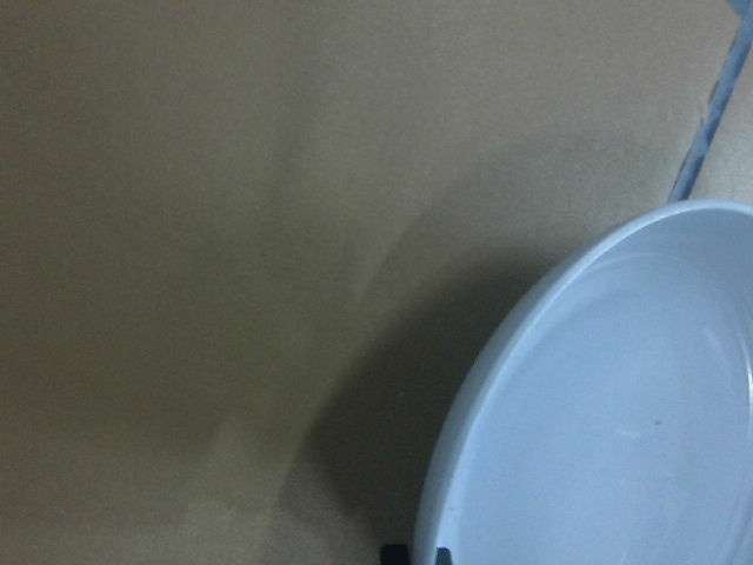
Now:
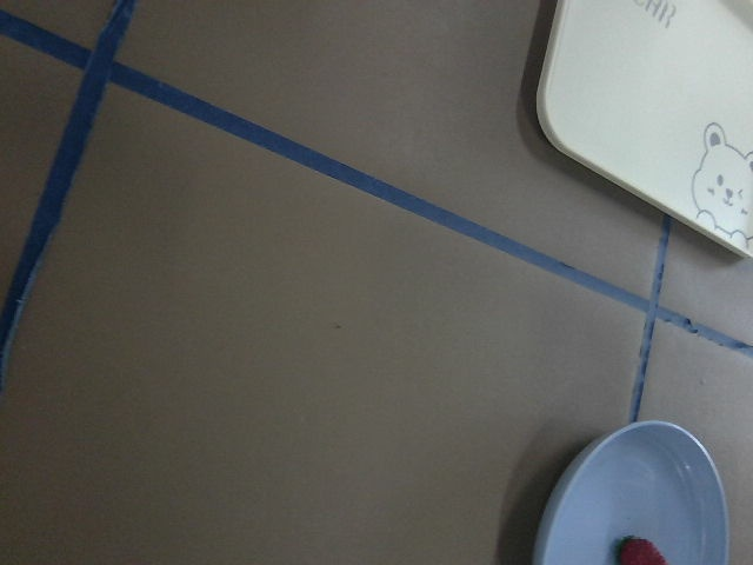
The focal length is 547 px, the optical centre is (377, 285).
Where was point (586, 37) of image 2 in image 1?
out of view
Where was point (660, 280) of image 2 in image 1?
out of view
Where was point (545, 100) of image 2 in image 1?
out of view
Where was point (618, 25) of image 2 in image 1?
out of view
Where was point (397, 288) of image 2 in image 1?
out of view
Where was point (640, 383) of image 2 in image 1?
[702, 153]
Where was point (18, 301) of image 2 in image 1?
out of view
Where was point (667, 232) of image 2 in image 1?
out of view
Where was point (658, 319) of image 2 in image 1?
out of view
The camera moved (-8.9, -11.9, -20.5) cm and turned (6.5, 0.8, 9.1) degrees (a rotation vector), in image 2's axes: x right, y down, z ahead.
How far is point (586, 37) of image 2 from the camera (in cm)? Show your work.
Match in image 1: out of view, so can't triangulate
Depth by eye ≈ 39.0 cm
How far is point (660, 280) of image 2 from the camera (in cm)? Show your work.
Match in image 1: out of view, so can't triangulate
Depth by eye ≈ 43.0 cm
